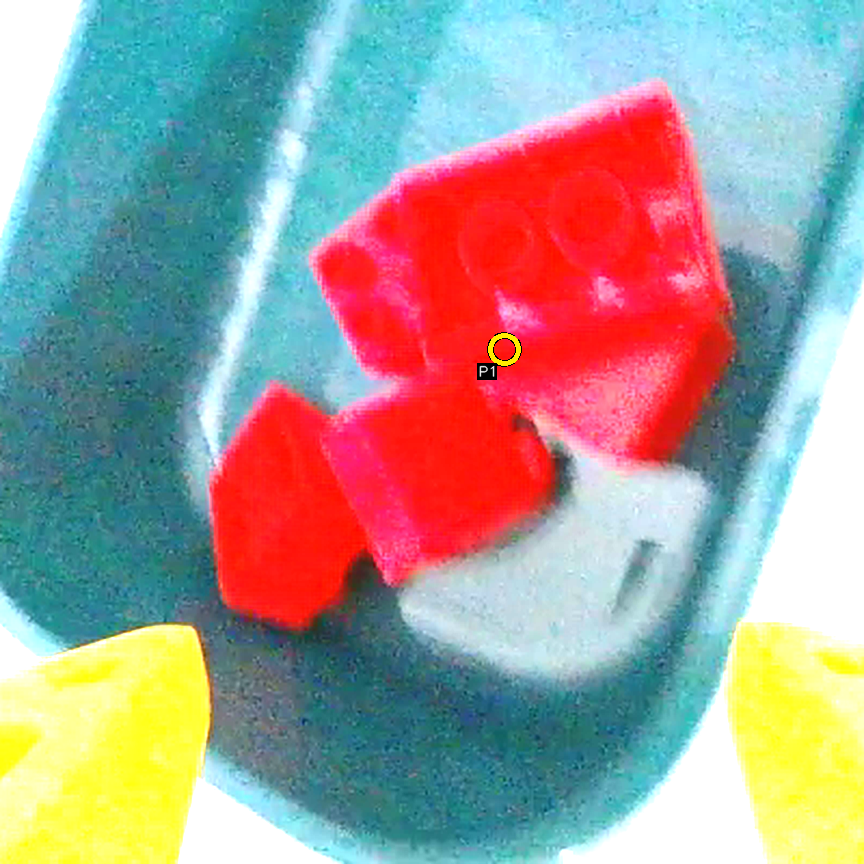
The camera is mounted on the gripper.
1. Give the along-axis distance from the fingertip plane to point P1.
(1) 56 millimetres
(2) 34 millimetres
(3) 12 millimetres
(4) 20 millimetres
1
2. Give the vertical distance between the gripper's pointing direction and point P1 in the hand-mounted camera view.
up by 12 millimetres
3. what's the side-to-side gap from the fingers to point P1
right by 7 millimetres
